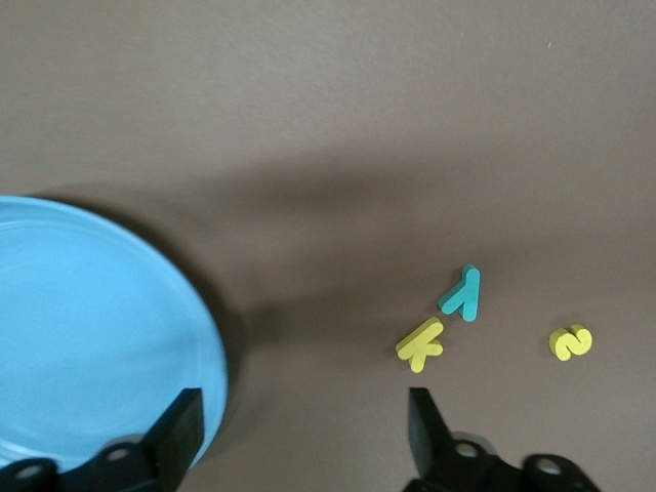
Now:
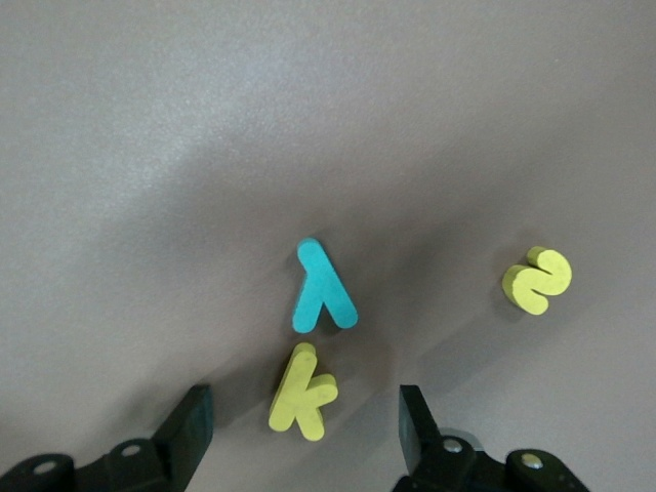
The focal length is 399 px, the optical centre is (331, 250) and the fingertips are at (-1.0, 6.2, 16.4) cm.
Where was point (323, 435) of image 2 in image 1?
[421, 371]
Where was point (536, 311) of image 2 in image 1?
[562, 358]
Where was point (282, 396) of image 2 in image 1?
[414, 340]
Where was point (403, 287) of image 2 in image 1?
[503, 313]
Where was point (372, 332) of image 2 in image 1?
[475, 329]
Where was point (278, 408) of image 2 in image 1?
[408, 346]
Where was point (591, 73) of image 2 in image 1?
out of view
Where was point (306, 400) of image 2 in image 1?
[424, 348]
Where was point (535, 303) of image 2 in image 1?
[563, 354]
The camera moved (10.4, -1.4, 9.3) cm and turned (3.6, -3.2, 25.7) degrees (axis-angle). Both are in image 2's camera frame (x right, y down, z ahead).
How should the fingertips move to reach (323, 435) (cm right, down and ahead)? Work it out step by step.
Same point in image 1: (421, 371)
Lens distortion: small
With the camera's turn undone = (421, 371) rotated by (-3.6, 3.2, -25.7) degrees = (497, 342)
Disparity in x = 497 - 323 = 174 px
Pixels from centre = 497 - 331 = 166 px
Depth = (focal length * move right - pixels from centre * move ahead) / disparity = (399 * 10.4 - 166 * 9.3) / 174 = (4149.6 - 1543.8) / 174 = 2605.8 / 174 = 15.0 cm
Right of the camera = (x - centre x) * depth / focal length = (323 - 331) * 15.0 / 399 = -0.3 cm
Down from the camera = (y - centre y) * depth / focal length = (435 - 250) * 15.0 / 399 = 7.0 cm
Offset = (right, down, depth) - fingertips = (-0.3, 7.0, 15.0) - (-1.0, 6.2, 16.4) = (0.7, 0.8, -1.4) cm
Would the fingertips close on that exact spot? yes
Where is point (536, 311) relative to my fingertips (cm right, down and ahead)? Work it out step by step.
Same point in image 1: (562, 358)
Lens distortion: small
With the camera's turn undone = (562, 358) rotated by (-3.6, 3.2, -25.7) degrees = (626, 267)
Disparity in x = 626 - 536 = 90 px
Pixels from centre = 626 - 331 = 295 px
Depth = (focal length * move right - pixels from centre * move ahead) / disparity = (399 * 10.4 - 295 * 9.3) / 90 = (4149.6 - 2743.5) / 90 = 1406.1 / 90 = 15.6 cm
Right of the camera = (x - centre x) * depth / focal length = (536 - 331) * 15.6 / 399 = 8.0 cm
Down from the camera = (y - centre y) * depth / focal length = (311 - 250) * 15.6 / 399 = 2.4 cm
Offset = (right, down, depth) - fingertips = (8.0, 2.4, 15.6) - (-1.0, 6.2, 16.4) = (9.0, -3.8, -0.8) cm
Would the fingertips close on that exact spot? no
